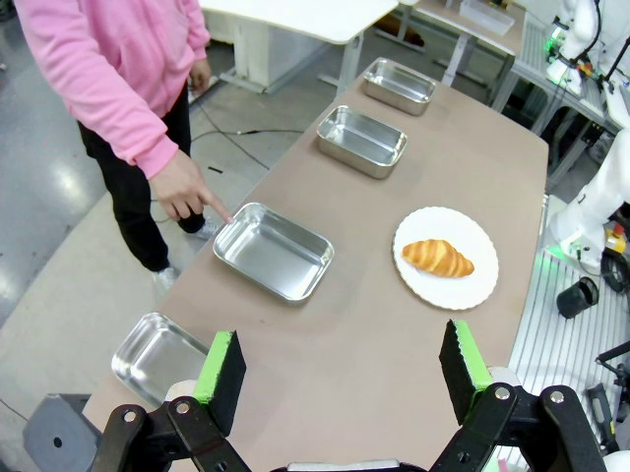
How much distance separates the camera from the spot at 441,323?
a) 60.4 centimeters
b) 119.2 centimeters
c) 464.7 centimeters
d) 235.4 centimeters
a)

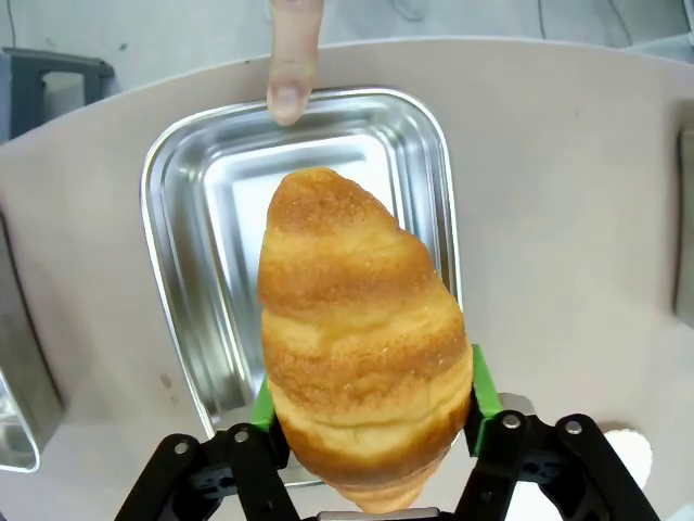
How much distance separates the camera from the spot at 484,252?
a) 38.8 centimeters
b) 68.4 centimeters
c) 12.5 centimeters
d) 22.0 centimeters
d)

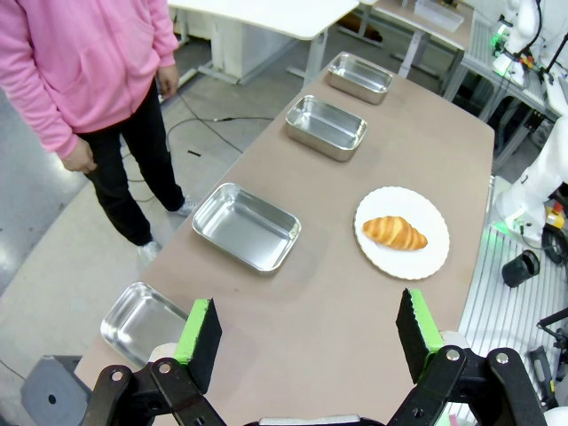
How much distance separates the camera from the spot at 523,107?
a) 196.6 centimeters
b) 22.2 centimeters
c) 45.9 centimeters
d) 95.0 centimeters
a)

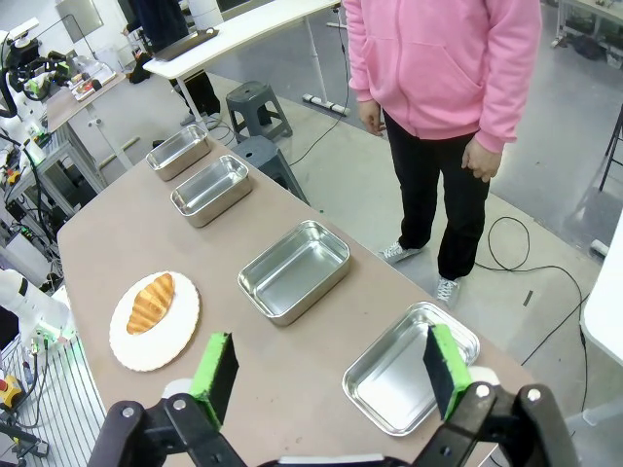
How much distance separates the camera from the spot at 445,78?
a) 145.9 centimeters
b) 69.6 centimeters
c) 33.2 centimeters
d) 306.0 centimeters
b)

